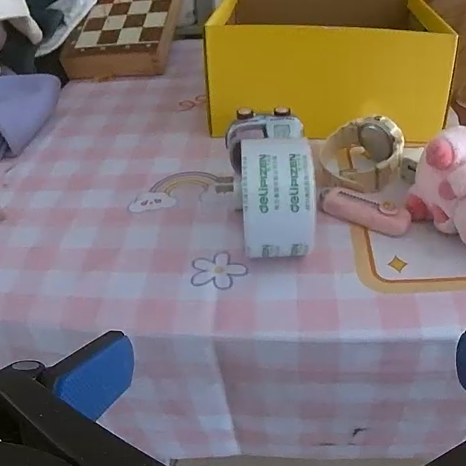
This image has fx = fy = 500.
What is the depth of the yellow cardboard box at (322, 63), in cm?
47.6
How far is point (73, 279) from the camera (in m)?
0.332
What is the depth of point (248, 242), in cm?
31.7
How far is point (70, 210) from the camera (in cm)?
39.7
